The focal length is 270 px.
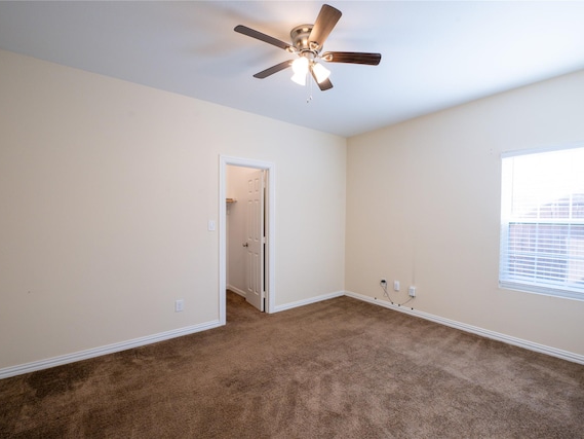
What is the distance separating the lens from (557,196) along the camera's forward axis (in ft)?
8.60

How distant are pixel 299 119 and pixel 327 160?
913 millimetres

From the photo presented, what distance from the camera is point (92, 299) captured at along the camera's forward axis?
264 cm

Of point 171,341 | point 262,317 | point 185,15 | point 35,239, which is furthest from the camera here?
point 262,317

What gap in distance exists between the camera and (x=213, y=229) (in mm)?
3345

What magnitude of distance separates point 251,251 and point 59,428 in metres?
2.73

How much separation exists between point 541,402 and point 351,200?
3.23 metres

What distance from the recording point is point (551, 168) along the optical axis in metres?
2.66

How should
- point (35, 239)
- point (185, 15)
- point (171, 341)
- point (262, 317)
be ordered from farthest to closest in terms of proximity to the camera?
1. point (262, 317)
2. point (171, 341)
3. point (35, 239)
4. point (185, 15)

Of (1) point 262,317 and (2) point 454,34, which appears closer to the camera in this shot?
(2) point 454,34

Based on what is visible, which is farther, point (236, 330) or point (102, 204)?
point (236, 330)

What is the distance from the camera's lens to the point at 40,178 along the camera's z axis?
95.2 inches

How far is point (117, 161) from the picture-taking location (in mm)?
2752

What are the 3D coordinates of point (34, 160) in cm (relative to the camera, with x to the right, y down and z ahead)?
(-221, -50, 240)

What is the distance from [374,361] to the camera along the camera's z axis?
8.43 feet

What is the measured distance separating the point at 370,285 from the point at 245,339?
2181 mm

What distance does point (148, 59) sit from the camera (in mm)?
2394

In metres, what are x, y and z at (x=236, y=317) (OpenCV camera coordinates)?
(-0.74, 1.30, 3.69)

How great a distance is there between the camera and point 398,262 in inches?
154

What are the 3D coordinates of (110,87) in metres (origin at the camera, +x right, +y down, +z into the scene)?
(-1.77, -1.28, 2.71)

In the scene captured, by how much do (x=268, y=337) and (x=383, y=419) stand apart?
1.53m

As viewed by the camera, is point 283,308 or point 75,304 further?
point 283,308

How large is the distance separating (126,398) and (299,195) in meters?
3.00
